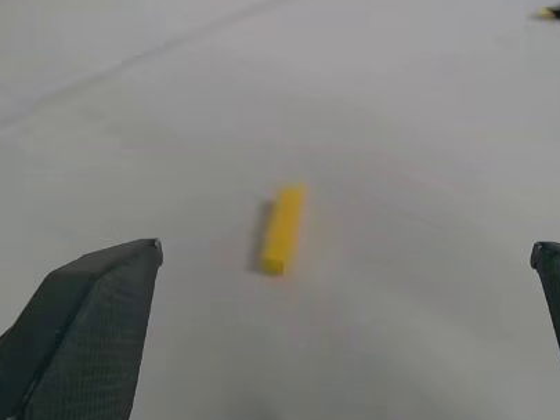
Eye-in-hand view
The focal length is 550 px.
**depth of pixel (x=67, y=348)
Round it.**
approx. 7 cm

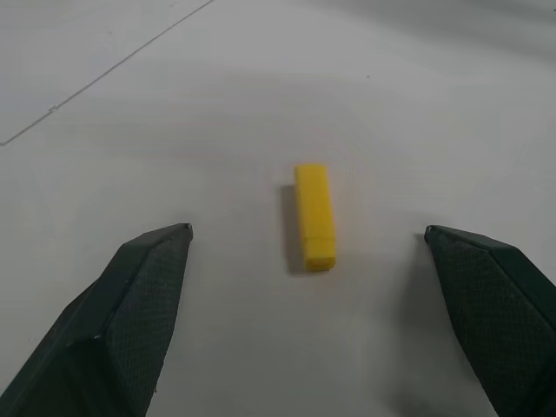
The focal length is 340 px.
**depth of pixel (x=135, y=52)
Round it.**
approx. 16 cm

